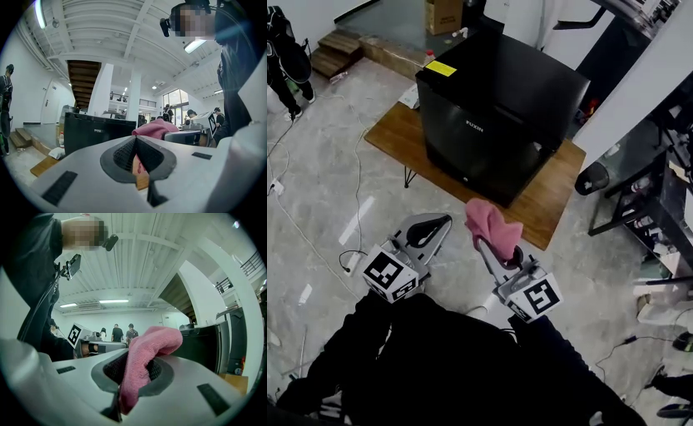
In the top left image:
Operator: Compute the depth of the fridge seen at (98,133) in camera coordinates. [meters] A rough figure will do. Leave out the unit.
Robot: 0.29
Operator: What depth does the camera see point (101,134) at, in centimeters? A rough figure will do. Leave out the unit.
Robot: 29
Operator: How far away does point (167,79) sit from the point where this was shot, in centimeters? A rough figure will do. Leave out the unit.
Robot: 203
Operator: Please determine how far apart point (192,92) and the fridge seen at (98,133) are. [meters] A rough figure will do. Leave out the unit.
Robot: 4.13
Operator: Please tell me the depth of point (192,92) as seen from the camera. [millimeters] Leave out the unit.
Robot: 2672
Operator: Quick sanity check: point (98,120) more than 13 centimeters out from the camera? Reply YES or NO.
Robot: YES.
